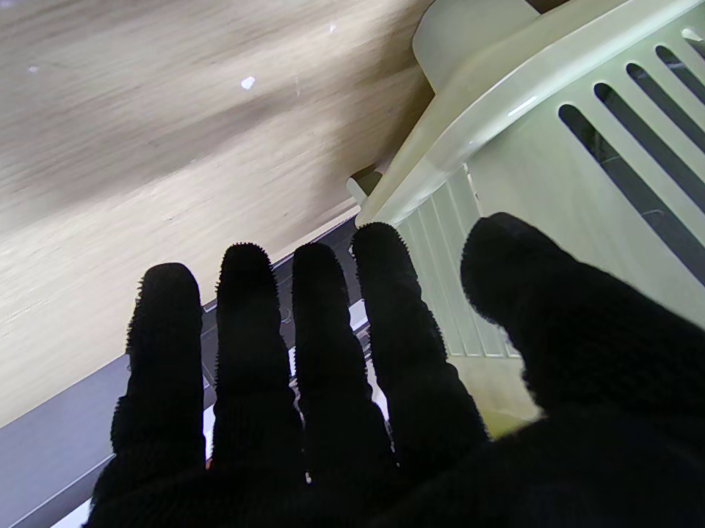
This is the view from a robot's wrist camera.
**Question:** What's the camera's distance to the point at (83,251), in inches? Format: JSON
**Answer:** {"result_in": 7.3}

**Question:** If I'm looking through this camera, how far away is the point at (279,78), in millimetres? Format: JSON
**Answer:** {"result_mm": 163}

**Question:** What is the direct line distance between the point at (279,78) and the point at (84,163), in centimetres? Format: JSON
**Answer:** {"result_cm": 8.1}

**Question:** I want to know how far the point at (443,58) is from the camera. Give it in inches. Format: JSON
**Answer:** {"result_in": 7.6}

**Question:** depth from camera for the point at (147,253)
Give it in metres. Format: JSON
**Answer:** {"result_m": 0.236}

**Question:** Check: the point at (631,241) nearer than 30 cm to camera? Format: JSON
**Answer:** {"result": true}

